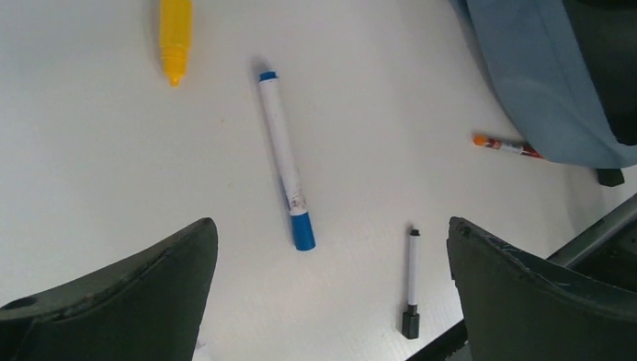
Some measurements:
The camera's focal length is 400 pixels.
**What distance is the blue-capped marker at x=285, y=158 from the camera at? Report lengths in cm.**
31.5

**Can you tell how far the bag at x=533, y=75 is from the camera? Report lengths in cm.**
32.8

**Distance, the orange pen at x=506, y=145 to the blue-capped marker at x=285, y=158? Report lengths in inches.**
9.2

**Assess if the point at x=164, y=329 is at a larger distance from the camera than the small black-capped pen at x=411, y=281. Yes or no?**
no

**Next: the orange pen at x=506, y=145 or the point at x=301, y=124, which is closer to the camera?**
point at x=301, y=124

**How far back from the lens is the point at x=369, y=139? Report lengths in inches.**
13.7

